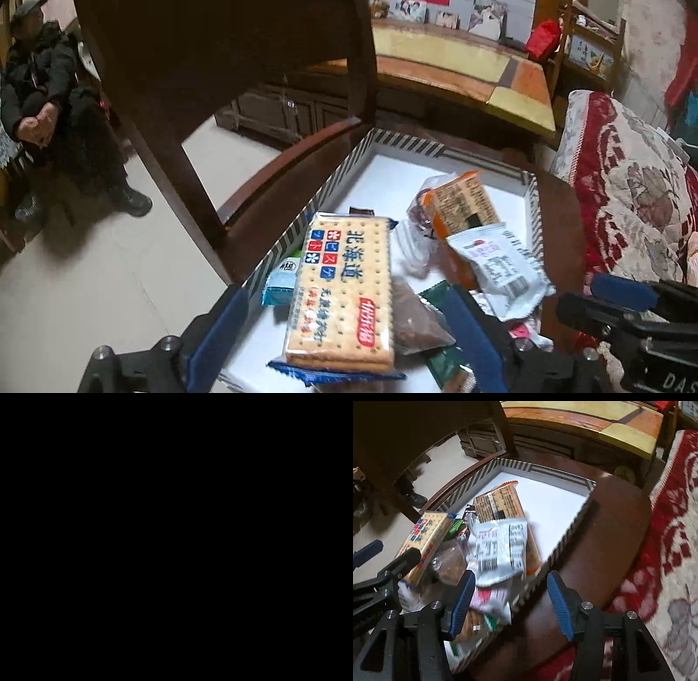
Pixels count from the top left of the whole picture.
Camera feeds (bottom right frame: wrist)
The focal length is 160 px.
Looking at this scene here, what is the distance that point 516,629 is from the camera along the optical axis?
6.79 inches

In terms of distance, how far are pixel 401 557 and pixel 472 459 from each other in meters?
1.417

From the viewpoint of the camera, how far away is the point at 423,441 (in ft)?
0.799

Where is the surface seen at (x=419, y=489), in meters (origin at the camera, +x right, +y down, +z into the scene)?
(-0.985, -0.481, 1.224)

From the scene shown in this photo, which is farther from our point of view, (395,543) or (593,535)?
(395,543)

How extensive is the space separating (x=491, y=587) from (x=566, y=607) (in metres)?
0.090

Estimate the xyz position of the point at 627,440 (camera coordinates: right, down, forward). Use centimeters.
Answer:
(29.8, -27.7, 32.0)

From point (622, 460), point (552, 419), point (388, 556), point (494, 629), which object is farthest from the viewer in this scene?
point (388, 556)

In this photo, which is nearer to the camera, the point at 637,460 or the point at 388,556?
the point at 637,460

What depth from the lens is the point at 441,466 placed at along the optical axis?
135.9 cm

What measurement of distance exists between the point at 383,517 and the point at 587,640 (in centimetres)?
183.2

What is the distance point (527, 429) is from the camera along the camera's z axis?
1.895 ft

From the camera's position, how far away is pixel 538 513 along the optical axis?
0.837 ft

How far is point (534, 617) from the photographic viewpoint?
0.177 m

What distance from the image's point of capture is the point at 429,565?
0.185m

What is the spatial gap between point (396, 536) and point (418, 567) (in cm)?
117.7

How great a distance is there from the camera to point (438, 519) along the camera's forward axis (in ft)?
0.647
